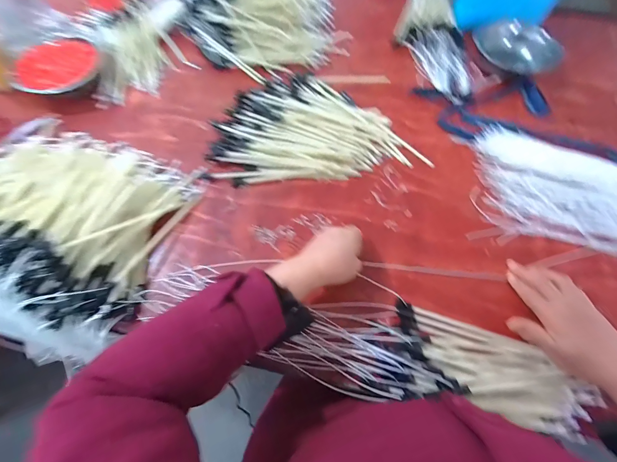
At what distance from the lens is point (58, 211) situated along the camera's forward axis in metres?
0.375

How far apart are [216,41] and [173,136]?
9.53 inches

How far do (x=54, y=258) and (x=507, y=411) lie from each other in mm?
589

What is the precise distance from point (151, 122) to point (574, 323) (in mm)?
723

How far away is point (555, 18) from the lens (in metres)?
0.667

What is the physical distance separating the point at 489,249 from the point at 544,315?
11.4 cm

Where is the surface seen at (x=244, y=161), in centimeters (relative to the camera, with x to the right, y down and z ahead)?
(-11.3, -12.2, 49.2)

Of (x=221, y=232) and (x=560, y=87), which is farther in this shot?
(x=560, y=87)

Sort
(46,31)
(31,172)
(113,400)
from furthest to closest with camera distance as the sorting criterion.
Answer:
1. (46,31)
2. (31,172)
3. (113,400)

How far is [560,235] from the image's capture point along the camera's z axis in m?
0.450

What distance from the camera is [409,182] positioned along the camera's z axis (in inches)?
19.34

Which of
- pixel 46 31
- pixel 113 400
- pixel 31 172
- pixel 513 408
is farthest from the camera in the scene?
pixel 46 31

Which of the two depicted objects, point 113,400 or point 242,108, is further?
point 242,108

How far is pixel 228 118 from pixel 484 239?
0.488 metres

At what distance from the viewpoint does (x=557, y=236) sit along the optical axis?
1.477 feet

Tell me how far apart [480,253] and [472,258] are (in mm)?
16

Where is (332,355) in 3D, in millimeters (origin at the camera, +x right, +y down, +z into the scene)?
(31, 163, 368)

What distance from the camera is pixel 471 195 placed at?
18.70 inches

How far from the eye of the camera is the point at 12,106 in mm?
551

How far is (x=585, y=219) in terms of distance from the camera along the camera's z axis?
0.459 meters

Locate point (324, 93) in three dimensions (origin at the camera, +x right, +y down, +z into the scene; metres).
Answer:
(0.031, -0.265, 0.539)

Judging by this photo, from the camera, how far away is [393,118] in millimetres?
560
